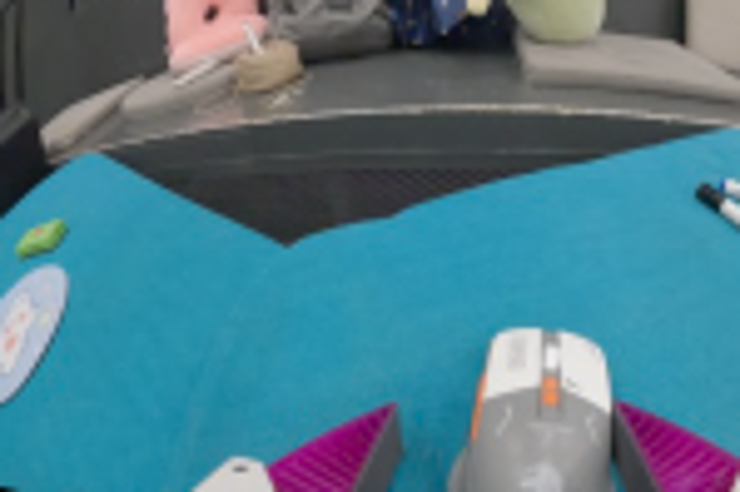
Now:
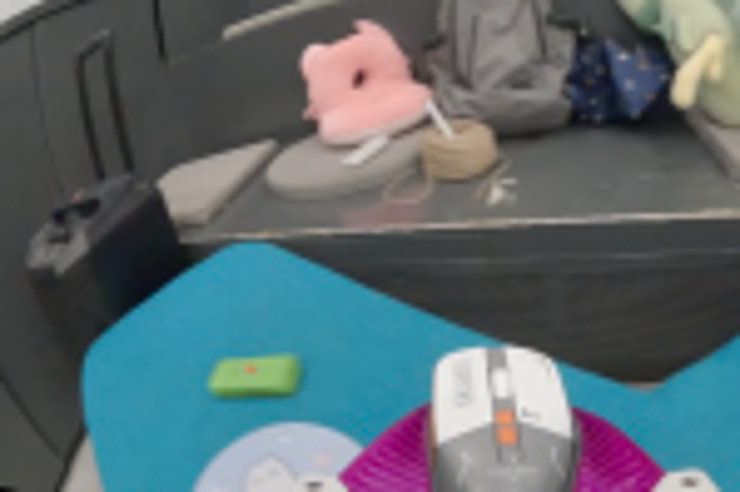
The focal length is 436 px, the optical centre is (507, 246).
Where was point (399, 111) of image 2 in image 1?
[231, 38]
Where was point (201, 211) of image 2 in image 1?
[66, 137]
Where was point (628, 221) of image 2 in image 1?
[381, 113]
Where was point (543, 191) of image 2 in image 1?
[321, 95]
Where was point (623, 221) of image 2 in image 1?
[376, 113]
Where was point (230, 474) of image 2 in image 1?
[7, 307]
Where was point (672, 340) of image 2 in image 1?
hidden
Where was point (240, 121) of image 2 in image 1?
[121, 61]
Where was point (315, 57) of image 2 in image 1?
out of view
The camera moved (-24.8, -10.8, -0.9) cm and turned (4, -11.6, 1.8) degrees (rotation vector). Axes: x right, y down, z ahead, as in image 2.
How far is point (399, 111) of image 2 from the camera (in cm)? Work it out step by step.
In image 1: (231, 38)
Lens distortion: too large to triangulate
Depth by eye ~ 95.8 cm
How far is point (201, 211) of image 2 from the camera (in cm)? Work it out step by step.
In image 1: (66, 137)
Lens distortion: too large to triangulate
Depth by eye ~ 78.5 cm
